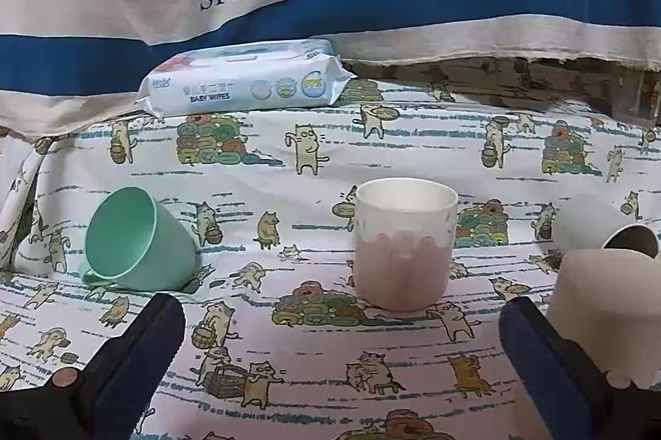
**Question:** The pink-and-white mug stays where it is. Does the grey cup near (595, 223) need to be moved left or right to reach it?
**Answer:** left

**Question:** in the photo, does the grey cup near (595, 223) have to go down or up to get to the beige cup near (611, 318)?
**Answer:** down

**Question:** Which direction must the green cup near (136, 237) be moved, horizontally, to be centred in the photograph?
**Answer:** right

**Question:** Horizontally in the image, is the beige cup near (611, 318) on the left or the right of the green cup near (136, 237)?
**Answer:** right

**Question:** The beige cup near (611, 318) is fixed in place. Closer to the camera or farther from it: which way does the pink-and-white mug have to go to reach it?
**Answer:** closer

